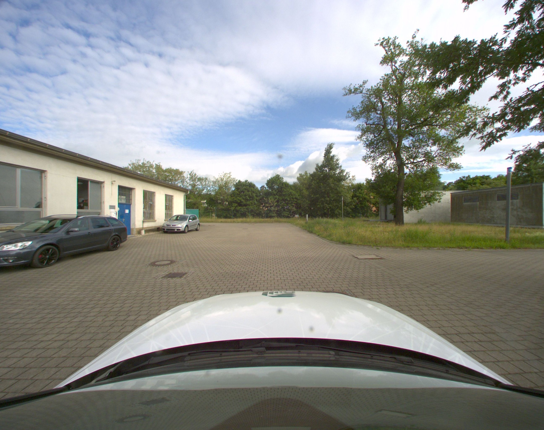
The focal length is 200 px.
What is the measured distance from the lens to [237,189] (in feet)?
176

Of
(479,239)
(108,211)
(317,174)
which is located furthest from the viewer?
(317,174)

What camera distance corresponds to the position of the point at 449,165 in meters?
16.1

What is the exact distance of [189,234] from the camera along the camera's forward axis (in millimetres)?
14386

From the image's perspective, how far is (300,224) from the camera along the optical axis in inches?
835

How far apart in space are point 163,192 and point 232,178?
113 feet

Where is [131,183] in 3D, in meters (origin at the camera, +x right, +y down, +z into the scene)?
(-9.72, -2.02, 13.68)

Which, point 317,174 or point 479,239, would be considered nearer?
point 479,239

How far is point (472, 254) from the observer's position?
704 cm

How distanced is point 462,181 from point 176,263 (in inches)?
2847

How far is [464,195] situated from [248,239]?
27256 mm

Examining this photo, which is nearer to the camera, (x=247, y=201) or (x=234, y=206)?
(x=234, y=206)

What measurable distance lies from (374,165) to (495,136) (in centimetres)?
2033

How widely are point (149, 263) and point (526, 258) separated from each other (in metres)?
11.8

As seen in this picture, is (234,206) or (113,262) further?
(234,206)

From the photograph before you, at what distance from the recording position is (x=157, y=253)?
26.7 ft

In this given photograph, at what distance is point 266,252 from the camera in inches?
322

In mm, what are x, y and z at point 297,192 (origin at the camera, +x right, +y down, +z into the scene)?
(5274, -5266, 49844)

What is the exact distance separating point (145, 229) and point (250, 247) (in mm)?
10372

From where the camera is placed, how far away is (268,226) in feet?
78.0

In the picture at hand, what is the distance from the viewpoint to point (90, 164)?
10.6 meters

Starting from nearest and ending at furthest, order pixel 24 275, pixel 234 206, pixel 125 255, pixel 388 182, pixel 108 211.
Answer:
pixel 24 275
pixel 125 255
pixel 108 211
pixel 388 182
pixel 234 206

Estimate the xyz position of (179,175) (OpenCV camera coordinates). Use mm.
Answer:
(-23911, -9527, 50743)
